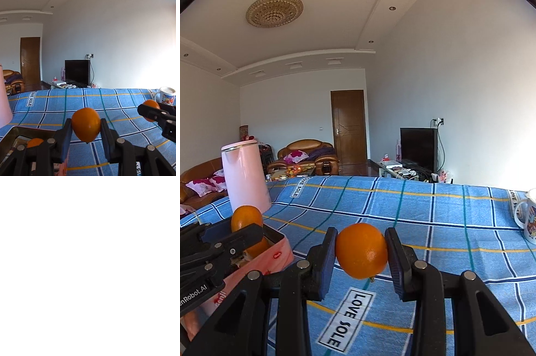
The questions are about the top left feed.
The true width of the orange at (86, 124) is 3.3 centimetres.
